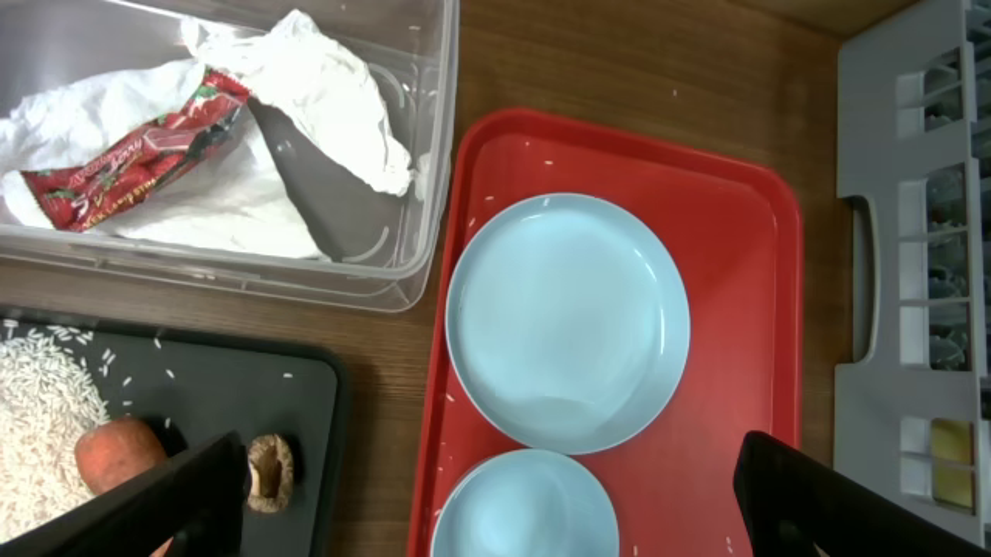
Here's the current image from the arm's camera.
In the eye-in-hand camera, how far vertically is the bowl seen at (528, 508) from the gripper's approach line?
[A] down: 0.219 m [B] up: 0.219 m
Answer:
A
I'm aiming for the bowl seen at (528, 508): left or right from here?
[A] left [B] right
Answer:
B
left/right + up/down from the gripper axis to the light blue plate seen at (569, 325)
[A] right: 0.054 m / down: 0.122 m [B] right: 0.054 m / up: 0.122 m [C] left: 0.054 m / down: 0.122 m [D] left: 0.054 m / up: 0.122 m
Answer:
A
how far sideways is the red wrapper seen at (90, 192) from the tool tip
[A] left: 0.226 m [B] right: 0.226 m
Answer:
A
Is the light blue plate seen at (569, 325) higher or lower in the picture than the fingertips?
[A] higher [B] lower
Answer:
A
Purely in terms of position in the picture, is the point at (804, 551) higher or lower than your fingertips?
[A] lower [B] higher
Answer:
A
